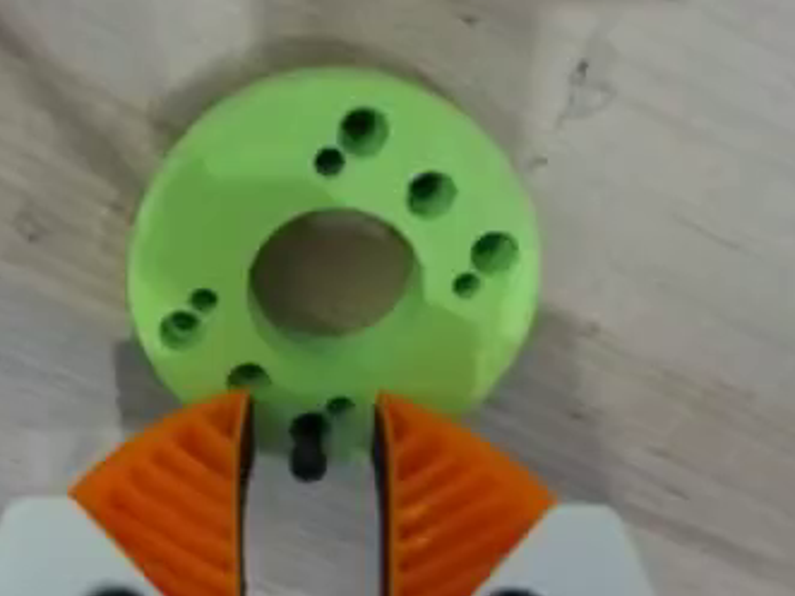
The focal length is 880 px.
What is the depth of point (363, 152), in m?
0.20
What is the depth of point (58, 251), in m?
0.20
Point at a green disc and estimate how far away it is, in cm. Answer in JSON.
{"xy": [335, 272], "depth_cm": 20.7}
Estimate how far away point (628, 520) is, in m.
0.24
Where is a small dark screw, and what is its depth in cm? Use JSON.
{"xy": [308, 443], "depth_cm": 21.2}
